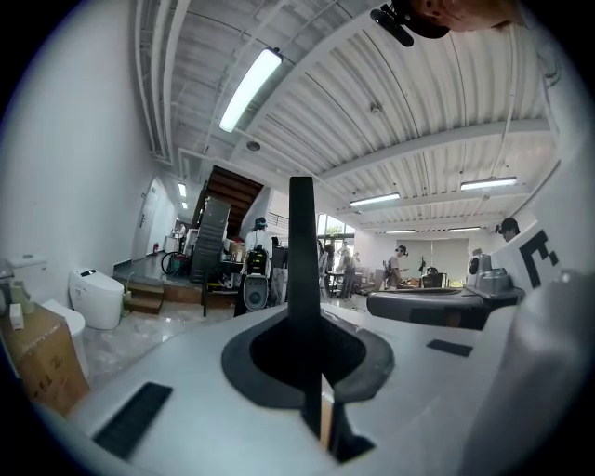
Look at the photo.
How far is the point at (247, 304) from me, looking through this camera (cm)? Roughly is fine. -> About 155 centimeters
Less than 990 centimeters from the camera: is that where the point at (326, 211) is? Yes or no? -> Yes
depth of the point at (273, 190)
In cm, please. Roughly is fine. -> About 330 centimeters
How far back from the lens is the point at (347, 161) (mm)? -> About 2267 millimeters
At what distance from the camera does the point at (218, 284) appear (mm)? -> About 2240 millimeters
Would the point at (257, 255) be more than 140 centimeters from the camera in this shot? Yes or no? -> Yes
